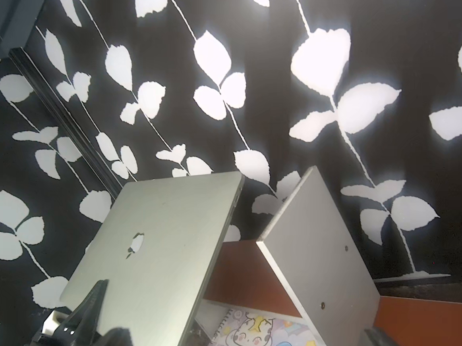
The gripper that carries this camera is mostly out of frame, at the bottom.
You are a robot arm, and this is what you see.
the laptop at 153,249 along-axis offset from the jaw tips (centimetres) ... 20.2
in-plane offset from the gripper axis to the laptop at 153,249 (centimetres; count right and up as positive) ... [-11.2, -12.5]
